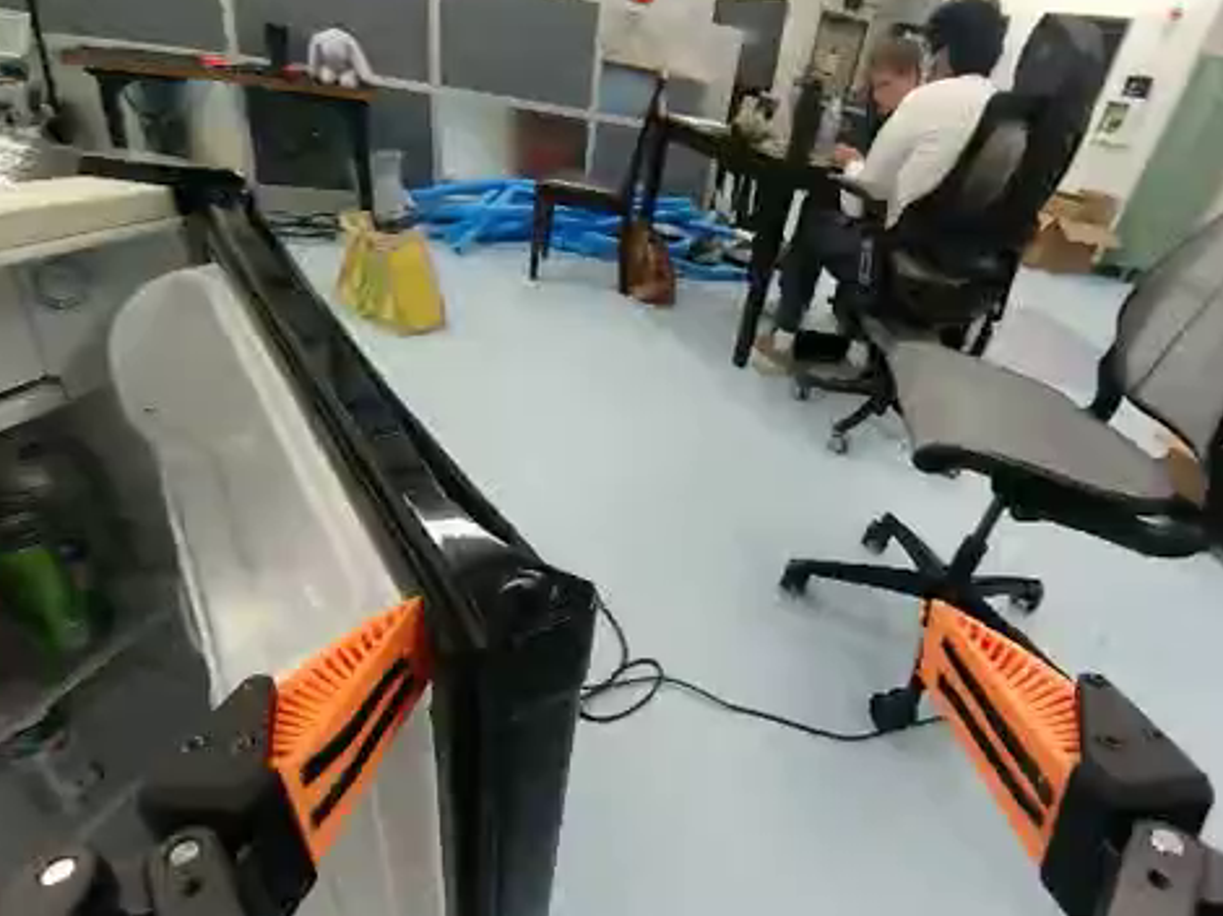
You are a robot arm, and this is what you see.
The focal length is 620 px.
Query: What's the z-distance of the fridge from the camera? I need it in cm. Round it.
Result: Roughly 42 centimetres.
Query: Quick check: the yellow bag wider than 20 centimetres? (yes/no)
Result: Yes.
Query: What depth would a depth sensor at the camera report for the yellow bag? I need it in cm. Round it.
Result: Roughly 217 centimetres.
Query: What's the camera's distance to the green can? I need it in cm. Round it.
Result: Roughly 50 centimetres.
